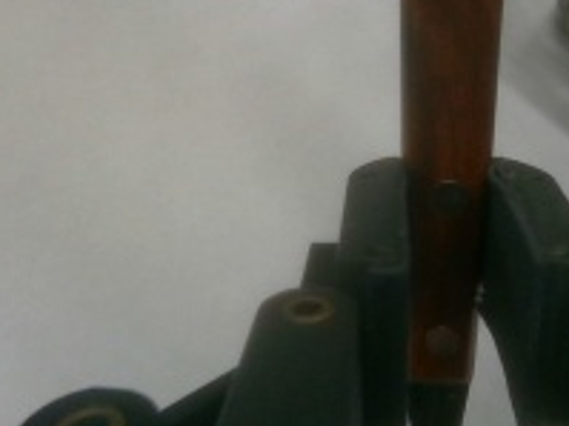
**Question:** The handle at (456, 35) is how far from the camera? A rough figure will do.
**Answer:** The handle at (456, 35) sits about 8 centimetres away.

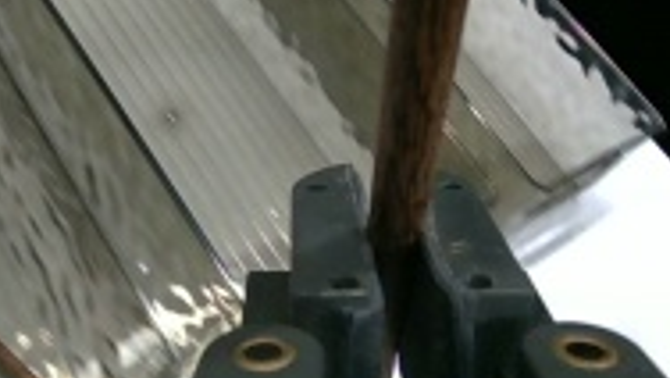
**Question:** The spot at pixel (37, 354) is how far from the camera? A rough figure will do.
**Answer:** The spot at pixel (37, 354) sits about 29 centimetres away.

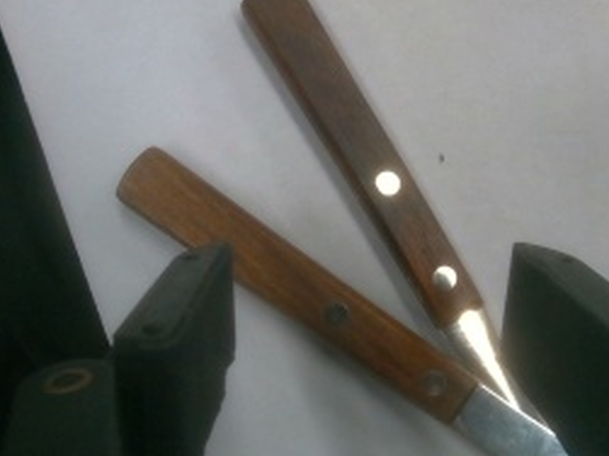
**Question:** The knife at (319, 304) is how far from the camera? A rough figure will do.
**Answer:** The knife at (319, 304) sits about 13 centimetres away.

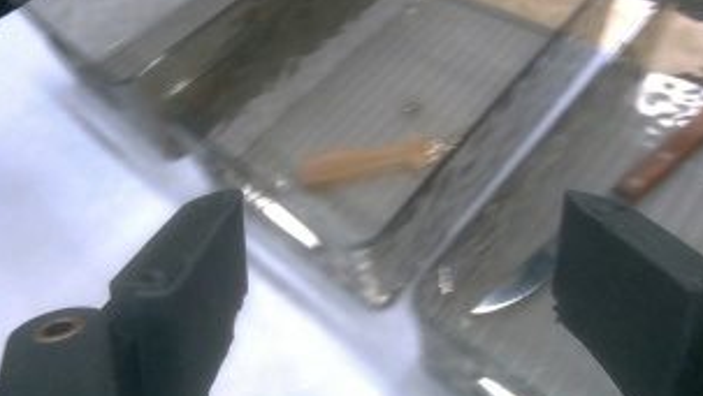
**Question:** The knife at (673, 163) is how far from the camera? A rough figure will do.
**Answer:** The knife at (673, 163) sits about 29 centimetres away.

